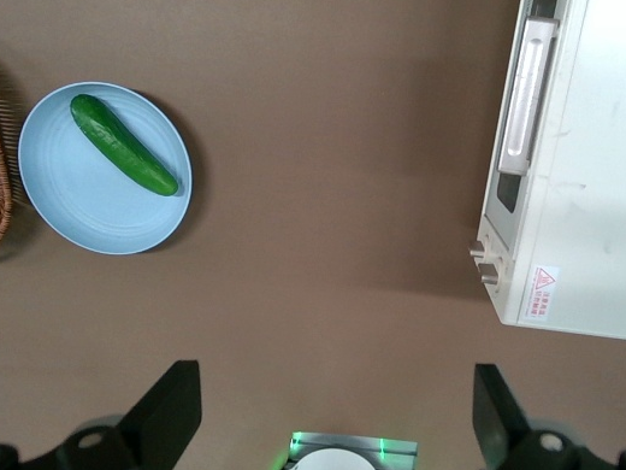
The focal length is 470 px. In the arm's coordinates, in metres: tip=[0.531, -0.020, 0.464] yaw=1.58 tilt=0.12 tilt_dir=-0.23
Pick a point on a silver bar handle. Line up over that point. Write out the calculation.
Silver bar handle: at (539, 34)
Spot straight below the gripper: (378, 159)
Gap right in the image ≈ 0.142 m
Gap up in the image ≈ 0.130 m
Image right, in the arm's axes = (cos(yaw), sin(yaw)) = (cos(1.58), sin(1.58)) = (-0.009, 1.000)
Image up, in the arm's axes = (-sin(yaw), cos(yaw)) = (-1.000, -0.009)
Move = gap right × image right + gap up × image up = 0.142 × (-0.009, 1.000) + 0.130 × (-1.000, -0.009) = (-0.131, 0.141) m
Goal = tip + move = (0.531, -0.020) + (-0.131, 0.141) = (0.400, 0.121) m
Length of the move = √((-0.131)² + 0.141²) = 0.192 m
Lined up already (within 0.02 m)? 0.192 ≥ 0.02, so no
